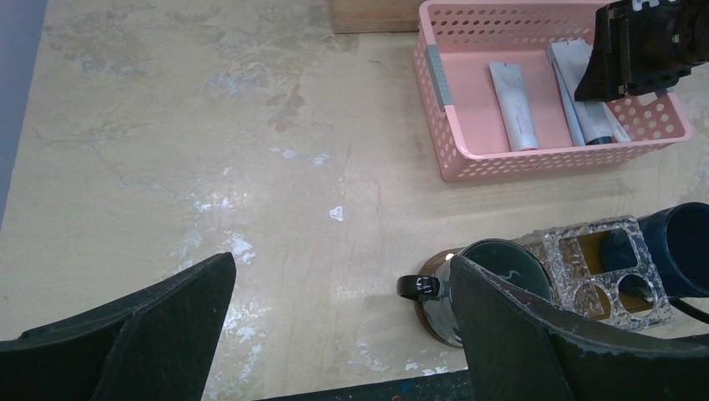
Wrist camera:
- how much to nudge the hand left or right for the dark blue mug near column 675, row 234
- It's 34cm right.
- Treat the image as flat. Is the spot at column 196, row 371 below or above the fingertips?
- In the image, the spot at column 196, row 371 is below the fingertips.
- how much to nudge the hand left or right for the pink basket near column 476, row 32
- It's 16cm right.
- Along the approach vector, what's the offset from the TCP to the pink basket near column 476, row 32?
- Close to 41cm.
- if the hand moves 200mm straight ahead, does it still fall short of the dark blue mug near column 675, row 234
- no
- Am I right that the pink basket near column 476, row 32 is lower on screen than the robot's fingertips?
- No.
